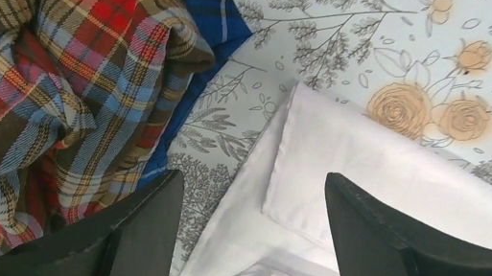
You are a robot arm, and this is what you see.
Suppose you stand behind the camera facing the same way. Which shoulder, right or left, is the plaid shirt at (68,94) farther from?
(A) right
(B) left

A

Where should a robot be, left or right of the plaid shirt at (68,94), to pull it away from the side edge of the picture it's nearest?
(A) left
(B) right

B

